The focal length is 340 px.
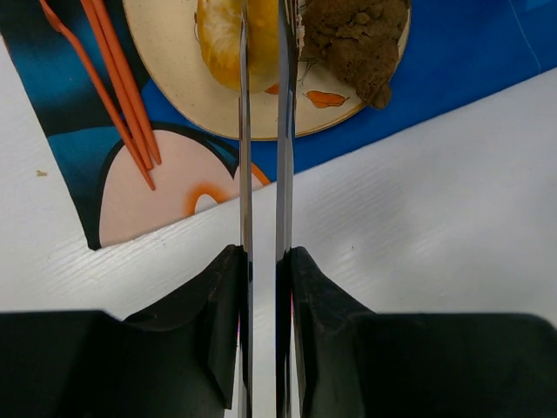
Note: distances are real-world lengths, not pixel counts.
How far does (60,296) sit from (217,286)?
0.775 feet

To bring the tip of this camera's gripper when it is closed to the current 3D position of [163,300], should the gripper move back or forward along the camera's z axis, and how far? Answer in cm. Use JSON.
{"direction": "back", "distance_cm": 6.3}

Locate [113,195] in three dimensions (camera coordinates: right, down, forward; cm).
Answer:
(-12.8, -1.4, 25.9)

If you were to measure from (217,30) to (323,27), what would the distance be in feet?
0.219

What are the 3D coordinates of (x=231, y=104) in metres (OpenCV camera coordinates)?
(-0.036, -0.080, 0.249)

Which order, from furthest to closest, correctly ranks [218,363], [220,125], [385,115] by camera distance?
[385,115]
[220,125]
[218,363]

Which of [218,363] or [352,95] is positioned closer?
[218,363]

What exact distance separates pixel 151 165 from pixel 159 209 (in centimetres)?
3.4

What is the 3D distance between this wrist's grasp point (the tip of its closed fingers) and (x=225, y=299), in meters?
0.051

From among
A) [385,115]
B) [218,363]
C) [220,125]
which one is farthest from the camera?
[385,115]

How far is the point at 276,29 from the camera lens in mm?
187

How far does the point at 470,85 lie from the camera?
0.267 m

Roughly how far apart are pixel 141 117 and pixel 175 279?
0.127 metres

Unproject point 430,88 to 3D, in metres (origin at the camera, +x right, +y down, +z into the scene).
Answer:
(0.117, -0.098, 0.265)

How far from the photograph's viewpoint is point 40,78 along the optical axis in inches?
9.88

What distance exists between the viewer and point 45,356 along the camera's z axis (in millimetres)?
32

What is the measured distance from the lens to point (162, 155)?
10.27 inches

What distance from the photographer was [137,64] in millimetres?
253

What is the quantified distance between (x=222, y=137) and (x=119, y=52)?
0.096m

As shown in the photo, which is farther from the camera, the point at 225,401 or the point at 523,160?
the point at 523,160

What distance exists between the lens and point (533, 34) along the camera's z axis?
26.8 centimetres

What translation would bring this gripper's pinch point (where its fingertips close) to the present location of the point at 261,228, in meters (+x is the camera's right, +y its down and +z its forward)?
(-0.010, -0.005, 0.121)

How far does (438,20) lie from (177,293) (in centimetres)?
28.7

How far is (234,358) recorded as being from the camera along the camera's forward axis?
0.117 m

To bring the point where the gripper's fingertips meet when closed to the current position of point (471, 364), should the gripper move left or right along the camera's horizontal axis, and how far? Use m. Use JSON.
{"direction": "right", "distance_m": 0.023}

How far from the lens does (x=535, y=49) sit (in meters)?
0.269
